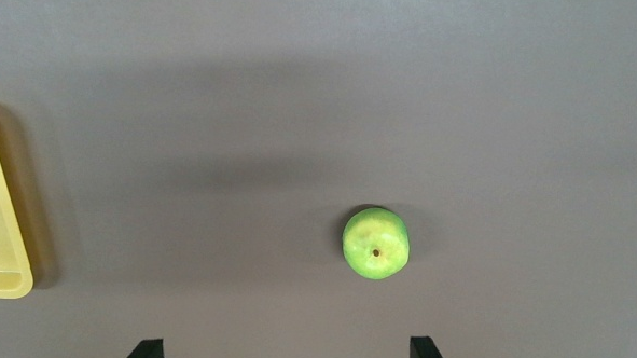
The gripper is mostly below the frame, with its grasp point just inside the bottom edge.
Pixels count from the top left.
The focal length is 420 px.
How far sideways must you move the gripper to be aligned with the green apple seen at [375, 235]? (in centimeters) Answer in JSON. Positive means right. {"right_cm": 8.3}
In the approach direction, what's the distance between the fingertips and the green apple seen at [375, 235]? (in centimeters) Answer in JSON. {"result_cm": 31.2}
